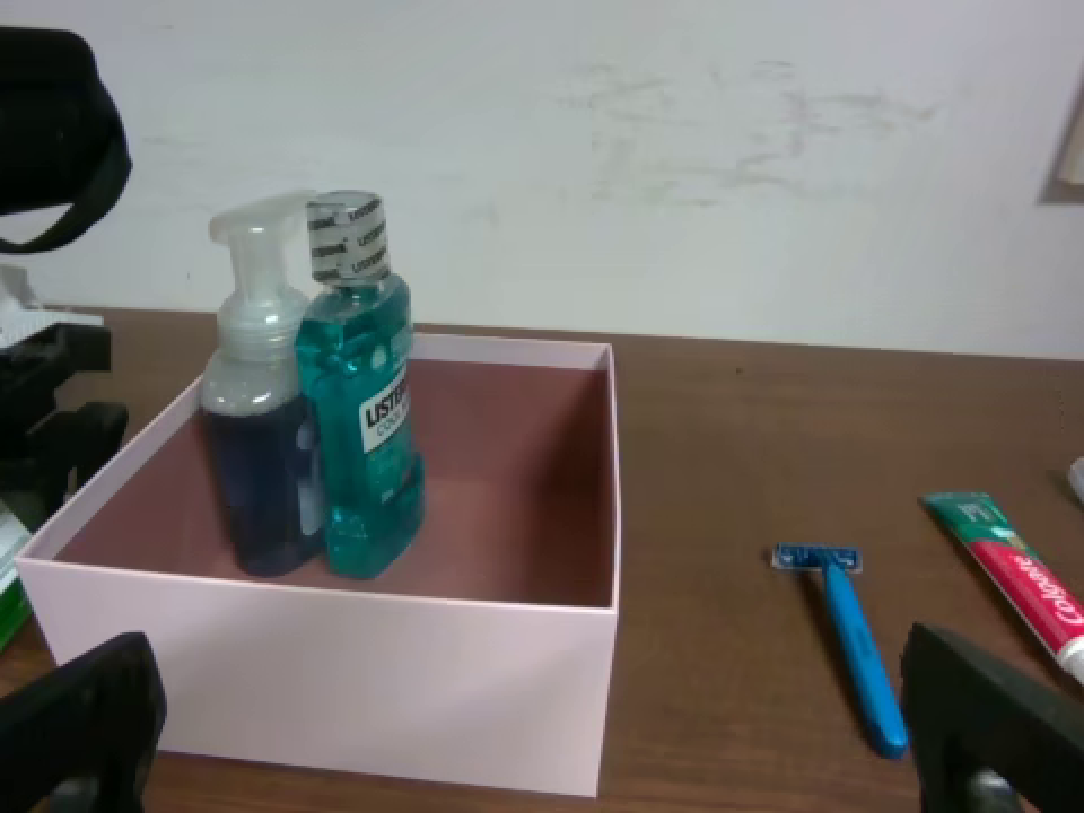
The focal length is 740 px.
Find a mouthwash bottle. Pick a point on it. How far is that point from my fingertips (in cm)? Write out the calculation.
Where the fingertips would meet: pixel (511, 673), depth ≈ 9.5 cm
Mouthwash bottle: pixel (355, 335), depth ≈ 30.0 cm
Ahead = object depth − fingertip depth = 30.0 − 9.5 = 20.5 cm
Right of the fingertips ≈ -6.4 cm
Down from the fingertips ≈ -6.3 cm
Straight-line distance = √(ahead² + right² + down²) = √(20.5² + (-6.4)² + (-6.3)²) = 22.4 cm
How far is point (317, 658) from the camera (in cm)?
23.3
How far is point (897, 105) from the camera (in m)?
0.522
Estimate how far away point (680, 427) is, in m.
0.491
